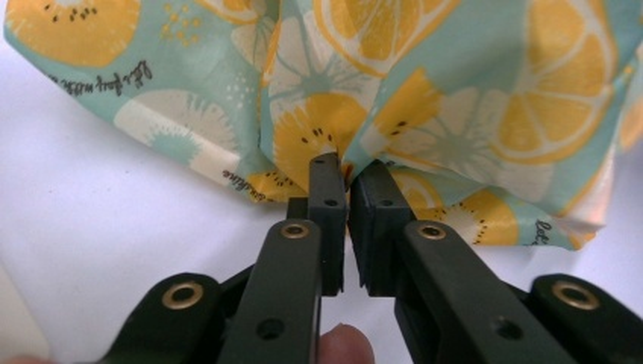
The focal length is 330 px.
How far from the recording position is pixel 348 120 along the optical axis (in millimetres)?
102

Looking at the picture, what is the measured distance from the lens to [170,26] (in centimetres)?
11.5

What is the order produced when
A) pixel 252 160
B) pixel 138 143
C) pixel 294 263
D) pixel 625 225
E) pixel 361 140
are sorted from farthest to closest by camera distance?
pixel 625 225 → pixel 138 143 → pixel 252 160 → pixel 361 140 → pixel 294 263

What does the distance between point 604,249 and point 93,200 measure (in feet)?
0.768

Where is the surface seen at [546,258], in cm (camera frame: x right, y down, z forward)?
(10.5, 3.6, 15.3)

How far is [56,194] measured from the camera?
127 mm

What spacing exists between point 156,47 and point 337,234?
86 millimetres

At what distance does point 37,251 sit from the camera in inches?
4.53

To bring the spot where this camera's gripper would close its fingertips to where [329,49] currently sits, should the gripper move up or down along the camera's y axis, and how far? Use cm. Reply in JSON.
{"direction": "up", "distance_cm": 4.0}

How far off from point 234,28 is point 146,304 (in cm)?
9.9

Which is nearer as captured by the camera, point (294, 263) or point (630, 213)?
point (294, 263)

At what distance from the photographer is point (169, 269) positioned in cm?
12.0

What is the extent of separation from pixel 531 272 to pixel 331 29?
0.136 m

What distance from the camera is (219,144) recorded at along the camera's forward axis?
0.119 metres

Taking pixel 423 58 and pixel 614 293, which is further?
pixel 614 293

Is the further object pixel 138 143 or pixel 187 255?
pixel 138 143

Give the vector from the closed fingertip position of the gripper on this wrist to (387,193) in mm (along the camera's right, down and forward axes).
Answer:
(7, 1, -26)

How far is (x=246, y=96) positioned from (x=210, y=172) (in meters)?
0.033

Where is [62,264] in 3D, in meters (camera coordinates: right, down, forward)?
(-0.091, 0.029, 0.114)

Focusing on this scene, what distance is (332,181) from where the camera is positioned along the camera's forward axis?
90 millimetres

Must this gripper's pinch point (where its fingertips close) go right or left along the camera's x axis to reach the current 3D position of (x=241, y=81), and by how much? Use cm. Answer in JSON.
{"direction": "left", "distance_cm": 3.6}

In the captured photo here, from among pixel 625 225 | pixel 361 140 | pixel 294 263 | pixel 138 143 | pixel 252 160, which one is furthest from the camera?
pixel 625 225

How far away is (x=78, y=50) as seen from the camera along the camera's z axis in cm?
10.1

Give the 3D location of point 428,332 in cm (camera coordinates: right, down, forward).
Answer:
(2.1, 3.0, 6.6)

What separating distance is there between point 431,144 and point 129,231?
11.3cm

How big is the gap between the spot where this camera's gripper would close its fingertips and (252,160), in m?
0.038

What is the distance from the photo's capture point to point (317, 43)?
0.307 feet
